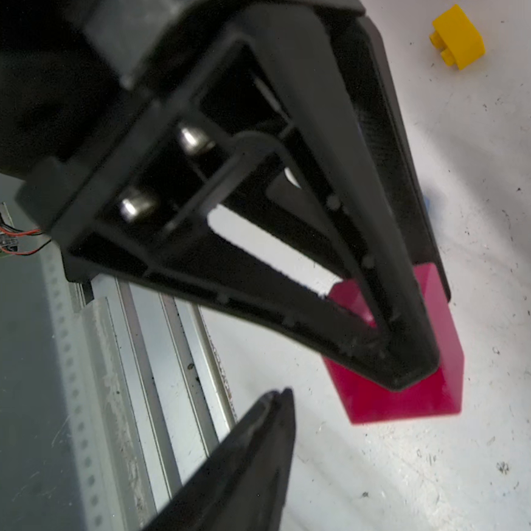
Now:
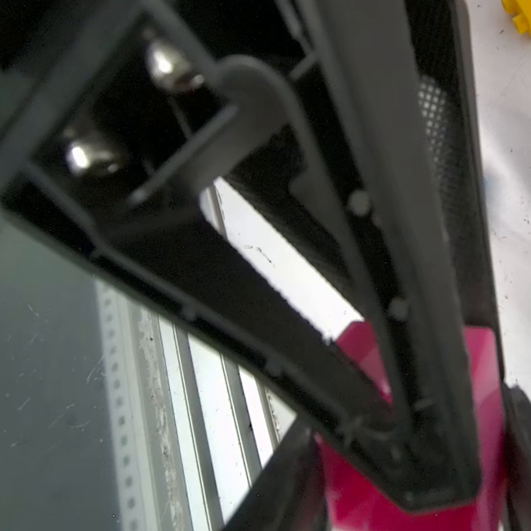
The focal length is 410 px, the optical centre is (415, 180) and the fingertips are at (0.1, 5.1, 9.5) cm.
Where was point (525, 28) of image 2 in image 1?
[451, 61]
